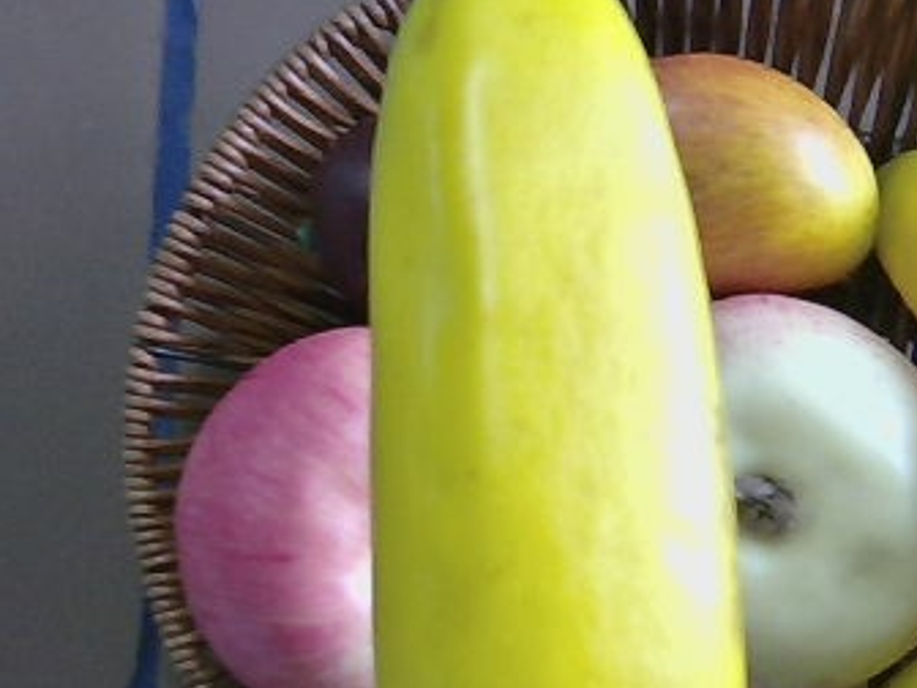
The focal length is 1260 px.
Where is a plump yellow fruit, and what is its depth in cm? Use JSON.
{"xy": [560, 667], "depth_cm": 10.4}
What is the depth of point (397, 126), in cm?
11.9
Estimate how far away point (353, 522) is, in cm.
24.1
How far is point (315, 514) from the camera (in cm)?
24.0
